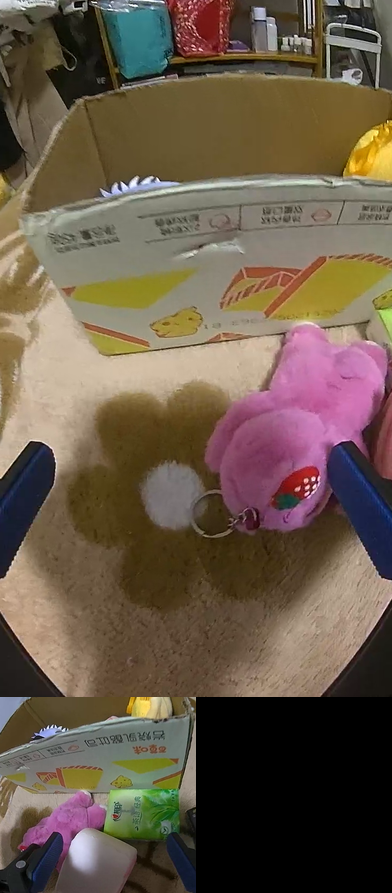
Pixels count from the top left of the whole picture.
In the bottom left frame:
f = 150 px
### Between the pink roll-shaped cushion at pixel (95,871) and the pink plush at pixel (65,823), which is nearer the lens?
the pink roll-shaped cushion

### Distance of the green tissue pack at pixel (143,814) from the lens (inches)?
5.3 inches

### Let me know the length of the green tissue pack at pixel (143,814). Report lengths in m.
0.072 meters

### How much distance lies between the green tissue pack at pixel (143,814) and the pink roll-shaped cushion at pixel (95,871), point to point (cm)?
6.7 centimeters

